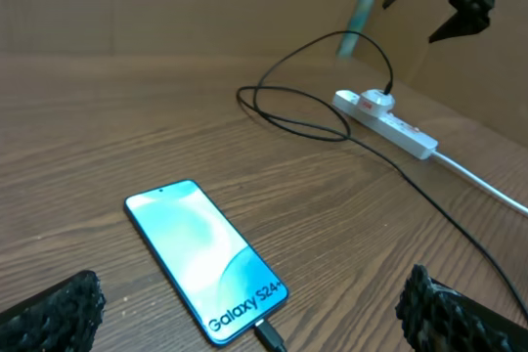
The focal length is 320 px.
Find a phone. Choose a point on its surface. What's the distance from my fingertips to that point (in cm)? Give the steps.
Where the fingertips would meet: pixel (254, 289), depth ≈ 9.5 cm
Phone: pixel (206, 258), depth ≈ 26.4 cm
Forward = object depth − fingertip depth = 26.4 − 9.5 = 16.9 cm
Right of the fingertips ≈ -4.1 cm
Down from the fingertips ≈ 3.4 cm
Distance = √(forward² + right² + down²) = √(16.9² + (-4.1)² + 3.4²) = 17.7 cm
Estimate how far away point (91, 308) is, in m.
0.090
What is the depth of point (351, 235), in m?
0.345
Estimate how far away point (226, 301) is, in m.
0.238
